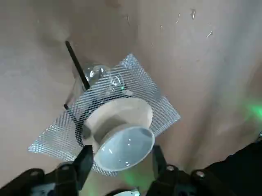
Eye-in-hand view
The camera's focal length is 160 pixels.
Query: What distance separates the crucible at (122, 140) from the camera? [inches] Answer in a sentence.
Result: The depth of the crucible at (122, 140) is 5.9 in.
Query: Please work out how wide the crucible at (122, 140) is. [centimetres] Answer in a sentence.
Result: Edge to edge, the crucible at (122, 140) spans 5.9 cm.
